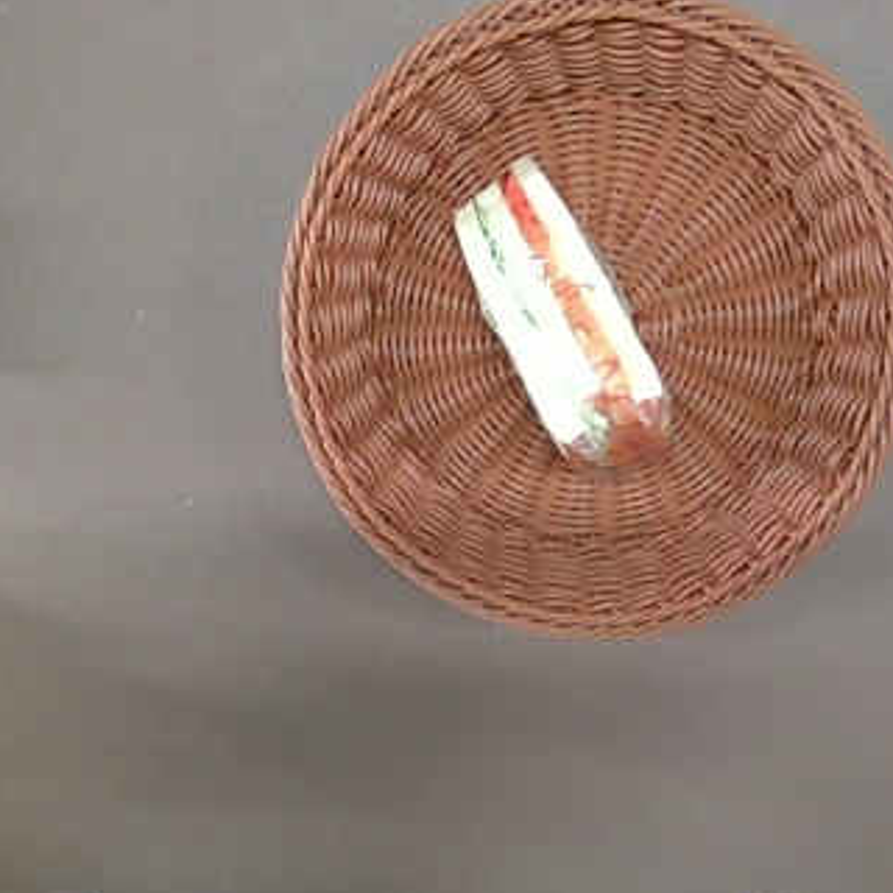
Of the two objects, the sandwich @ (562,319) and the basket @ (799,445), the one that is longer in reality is the basket.
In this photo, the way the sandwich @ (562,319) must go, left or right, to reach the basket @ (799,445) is right.
